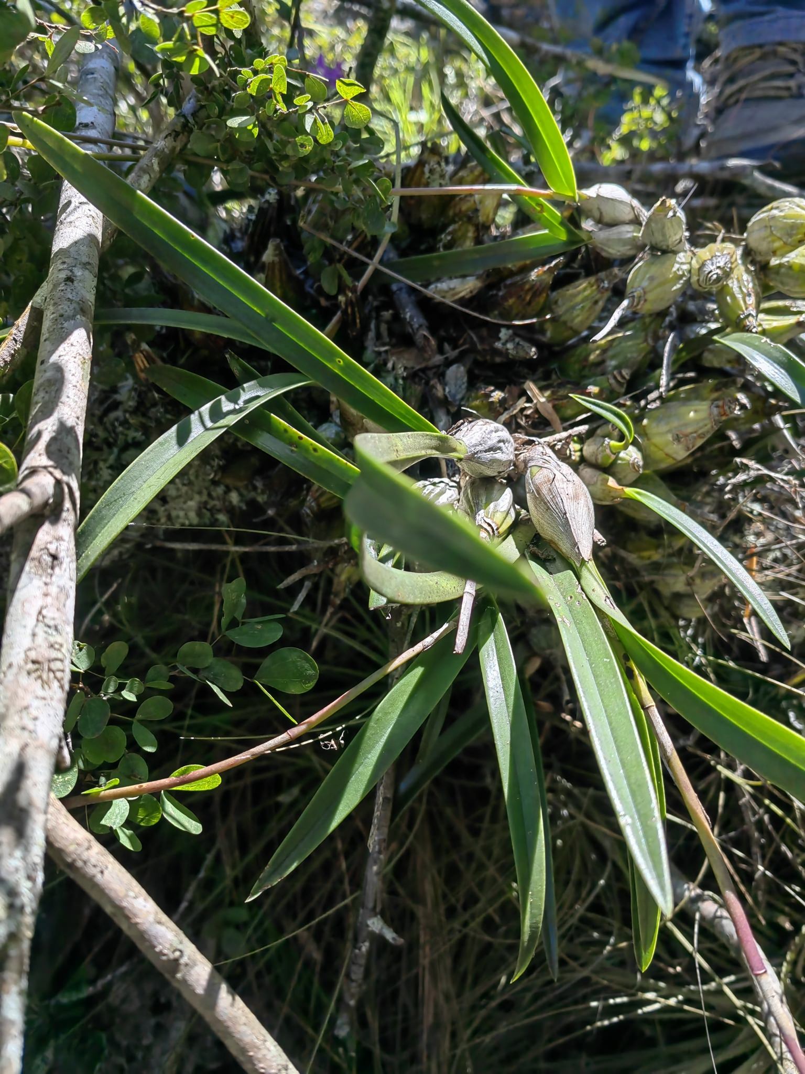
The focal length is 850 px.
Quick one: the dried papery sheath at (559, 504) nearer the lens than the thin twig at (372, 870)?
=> yes
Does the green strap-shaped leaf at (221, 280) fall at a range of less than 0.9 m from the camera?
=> yes
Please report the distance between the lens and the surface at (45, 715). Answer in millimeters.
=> about 284 mm
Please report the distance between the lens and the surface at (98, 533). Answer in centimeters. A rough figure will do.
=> about 36 cm
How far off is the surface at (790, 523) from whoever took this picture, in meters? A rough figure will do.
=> about 0.53 m
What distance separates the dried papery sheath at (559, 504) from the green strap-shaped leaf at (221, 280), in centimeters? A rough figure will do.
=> about 19 cm
